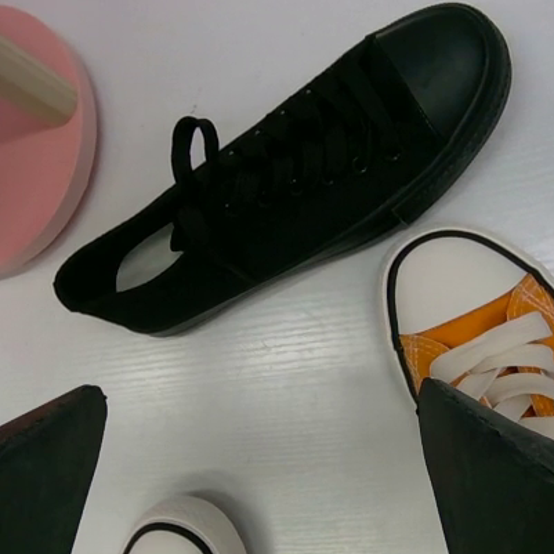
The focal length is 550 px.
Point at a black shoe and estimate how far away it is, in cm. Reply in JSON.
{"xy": [361, 151], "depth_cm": 26.0}
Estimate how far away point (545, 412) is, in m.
0.23
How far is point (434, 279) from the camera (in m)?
0.25
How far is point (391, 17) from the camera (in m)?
0.31
